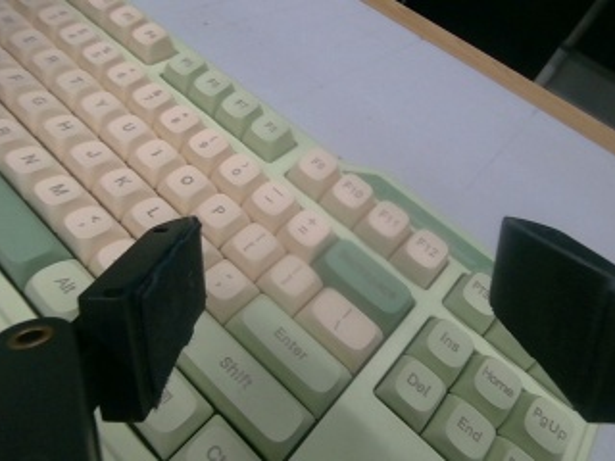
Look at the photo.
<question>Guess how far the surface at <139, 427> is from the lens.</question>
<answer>115 millimetres</answer>
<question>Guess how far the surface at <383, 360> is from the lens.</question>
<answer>142 millimetres</answer>
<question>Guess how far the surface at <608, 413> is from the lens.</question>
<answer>70 millimetres</answer>
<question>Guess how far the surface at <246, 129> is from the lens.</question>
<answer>188 millimetres</answer>
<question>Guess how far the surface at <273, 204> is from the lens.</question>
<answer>163 millimetres</answer>
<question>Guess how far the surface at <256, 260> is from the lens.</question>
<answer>150 millimetres</answer>
